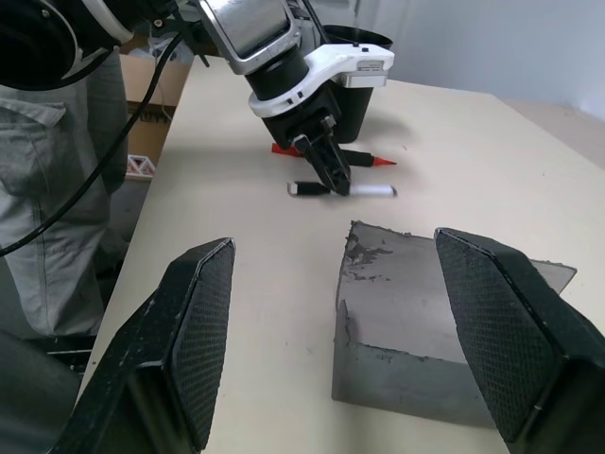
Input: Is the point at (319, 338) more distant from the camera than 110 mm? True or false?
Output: true
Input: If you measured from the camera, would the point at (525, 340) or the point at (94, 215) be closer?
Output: point at (525, 340)
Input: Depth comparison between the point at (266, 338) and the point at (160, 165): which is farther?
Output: point at (160, 165)
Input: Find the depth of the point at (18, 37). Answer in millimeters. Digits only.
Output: 251
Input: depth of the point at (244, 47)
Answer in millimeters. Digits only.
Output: 266
